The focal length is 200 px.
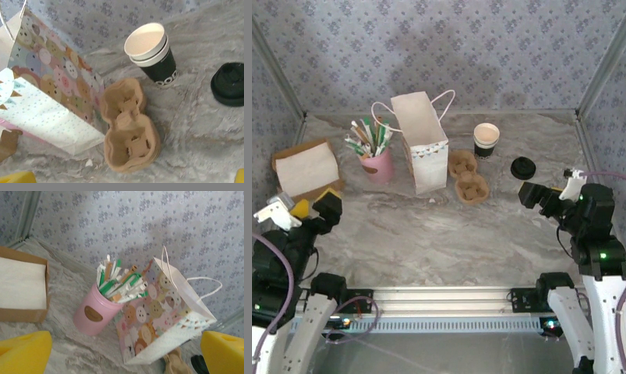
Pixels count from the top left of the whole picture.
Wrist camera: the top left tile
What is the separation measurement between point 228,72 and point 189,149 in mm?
162

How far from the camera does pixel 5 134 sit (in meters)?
0.655

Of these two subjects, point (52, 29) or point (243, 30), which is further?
point (52, 29)

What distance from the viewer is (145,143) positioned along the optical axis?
1.294ft

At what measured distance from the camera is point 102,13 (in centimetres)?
66.2

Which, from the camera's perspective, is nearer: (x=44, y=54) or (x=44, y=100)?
(x=44, y=100)

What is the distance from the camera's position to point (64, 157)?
0.518 metres

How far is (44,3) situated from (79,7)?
11.3cm

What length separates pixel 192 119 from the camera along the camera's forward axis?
39.0 centimetres

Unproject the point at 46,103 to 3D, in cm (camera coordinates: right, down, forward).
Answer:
(-13.1, 2.2, 35.7)

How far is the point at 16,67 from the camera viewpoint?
31.1 centimetres

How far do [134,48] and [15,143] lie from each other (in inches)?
20.24

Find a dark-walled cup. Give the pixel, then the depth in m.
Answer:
(161,69), 0.416 m

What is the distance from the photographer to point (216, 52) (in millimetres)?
451

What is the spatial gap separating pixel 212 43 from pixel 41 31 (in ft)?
1.257

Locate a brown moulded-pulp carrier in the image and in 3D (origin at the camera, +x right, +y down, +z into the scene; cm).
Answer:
(129, 126), at (1.5, 7.1, 40.1)

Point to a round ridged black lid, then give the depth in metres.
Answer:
(236, 84), 0.348 metres

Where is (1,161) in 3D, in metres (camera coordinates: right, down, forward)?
(-0.389, 0.230, 0.658)

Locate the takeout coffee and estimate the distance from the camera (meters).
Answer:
(144, 37), 0.432 meters

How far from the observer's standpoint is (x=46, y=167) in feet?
1.749

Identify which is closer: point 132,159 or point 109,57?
point 132,159
